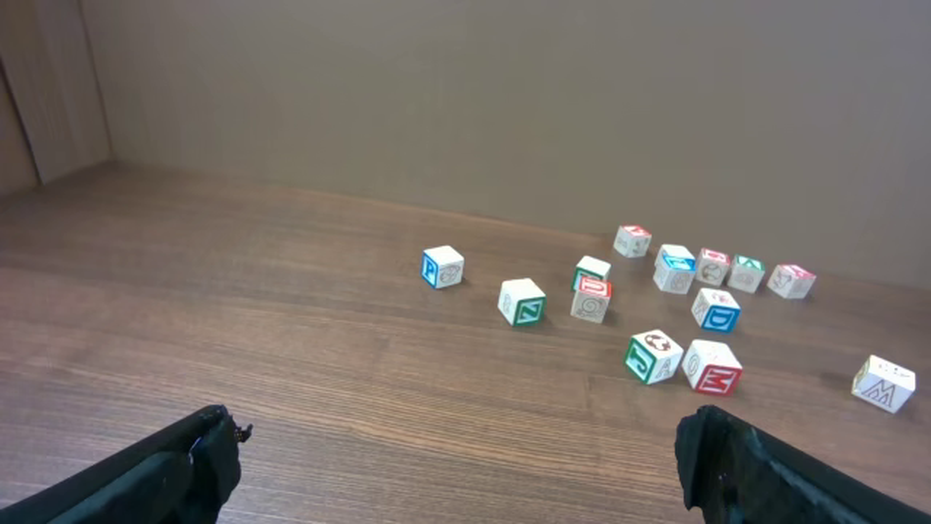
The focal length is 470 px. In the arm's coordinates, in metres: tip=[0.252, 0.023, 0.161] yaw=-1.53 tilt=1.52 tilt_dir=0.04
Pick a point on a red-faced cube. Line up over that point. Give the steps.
Red-faced cube: pixel (713, 368)
Spot straight below the gripper: below the picture
Error right in the picture ≈ 0.217 m
Error up in the picture ≈ 0.219 m
Picture right, in the arm's axes = (cos(yaw), sin(yaw)) = (cos(-1.53), sin(-1.53)) = (0.041, -0.999)
Picture up, in the arm's axes = (-sin(yaw), cos(yaw)) = (0.999, 0.041)
Move = error right × picture right + error up × picture up = 0.217 × (0.041, -0.999) + 0.219 × (0.999, 0.041) = (0.228, -0.208) m
Goal = tip + move = (0.252, 0.023) + (0.228, -0.208) = (0.480, -0.185) m
Distance to move = √(0.228² + (-0.208)²) = 0.309 m
Lined up before moving (within 0.02 m)? 0.309 ≥ 0.02, so no
